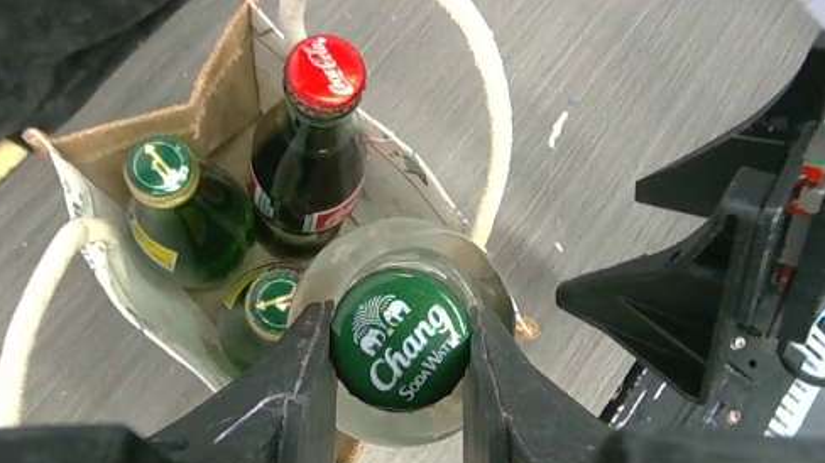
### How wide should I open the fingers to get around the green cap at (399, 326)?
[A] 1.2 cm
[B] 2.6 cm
B

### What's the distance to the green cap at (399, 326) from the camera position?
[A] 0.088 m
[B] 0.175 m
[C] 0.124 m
C

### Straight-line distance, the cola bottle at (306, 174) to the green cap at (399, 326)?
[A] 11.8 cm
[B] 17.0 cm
B

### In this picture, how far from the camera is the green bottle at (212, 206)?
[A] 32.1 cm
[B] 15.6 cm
A

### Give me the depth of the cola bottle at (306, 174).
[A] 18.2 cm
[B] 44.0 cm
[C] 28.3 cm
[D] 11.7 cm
C

